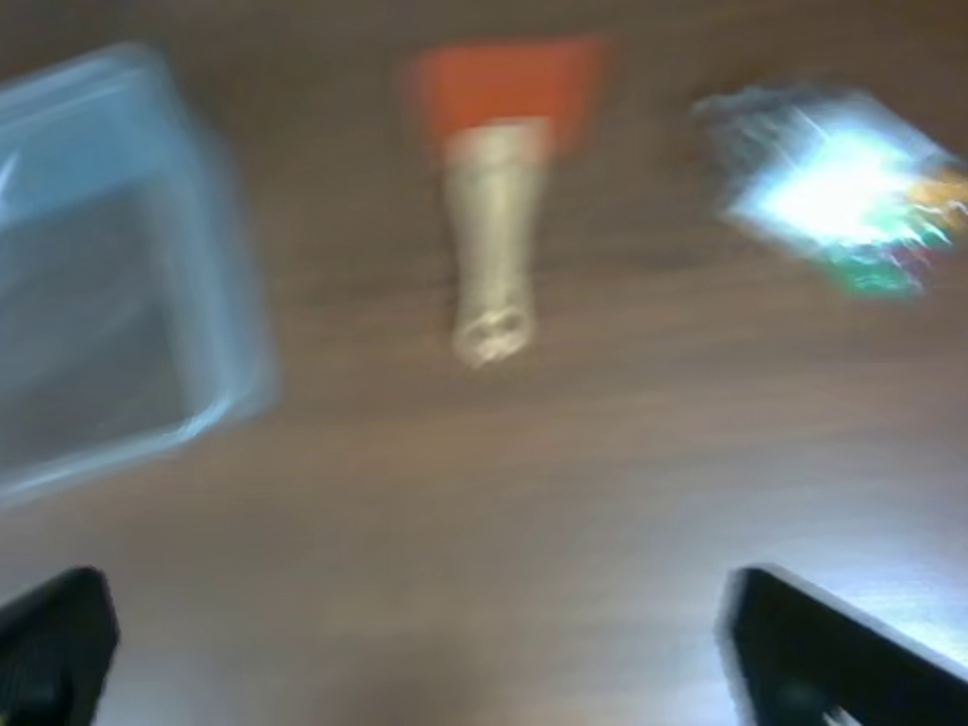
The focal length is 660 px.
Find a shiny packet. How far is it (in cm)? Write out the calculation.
Location: (833, 192)
Edges: (712, 95), (933, 251)
Span in pixels = sqrt((933 - 712)^2 + (251 - 95)^2) = 271 px
Actual span ≈ 14.4 cm
Depth = focal length * actual span / span in pixels = 660 * 14.4 / 271 = 35.1 cm
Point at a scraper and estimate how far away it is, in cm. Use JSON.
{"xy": [495, 182], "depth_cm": 36.9}
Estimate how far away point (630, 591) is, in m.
0.355
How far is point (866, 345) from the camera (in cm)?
34.8
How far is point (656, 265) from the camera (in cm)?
36.5
